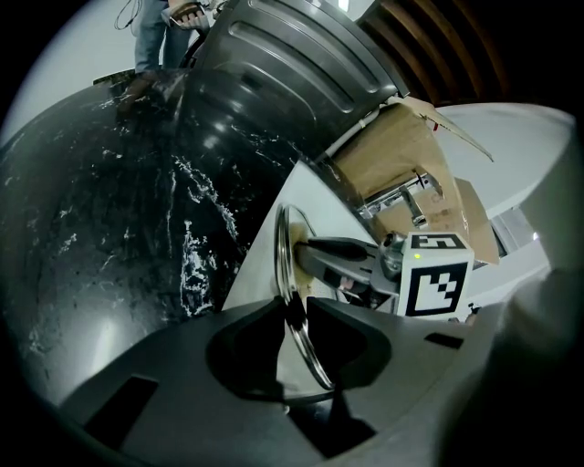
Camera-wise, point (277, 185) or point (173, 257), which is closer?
point (173, 257)
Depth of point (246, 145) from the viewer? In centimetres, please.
13.1 centimeters
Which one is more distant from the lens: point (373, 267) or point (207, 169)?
point (373, 267)
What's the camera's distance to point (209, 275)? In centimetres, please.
6.8 centimeters
